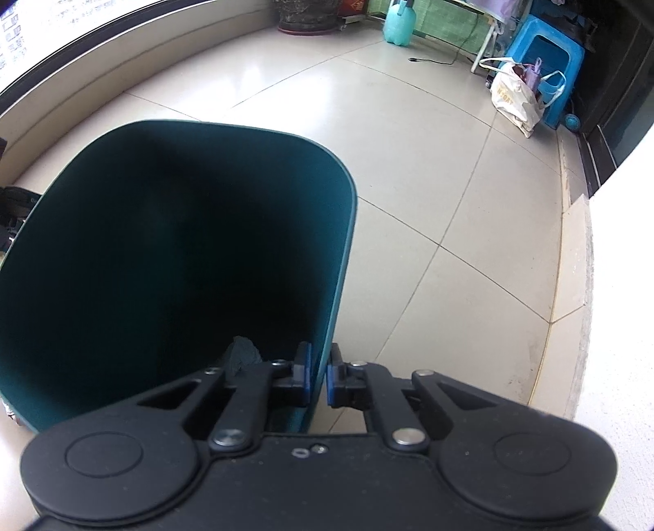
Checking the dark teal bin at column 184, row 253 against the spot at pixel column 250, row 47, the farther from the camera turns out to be the spot at pixel column 250, row 47.
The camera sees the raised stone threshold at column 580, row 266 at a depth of forty-seven centimetres.
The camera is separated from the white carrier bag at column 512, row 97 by seventy-five centimetres.
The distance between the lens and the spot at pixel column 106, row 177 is seventeen centimetres.
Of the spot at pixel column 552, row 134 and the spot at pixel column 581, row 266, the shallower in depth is the spot at pixel column 581, row 266.
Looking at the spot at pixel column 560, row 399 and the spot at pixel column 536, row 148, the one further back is the spot at pixel column 536, row 148.
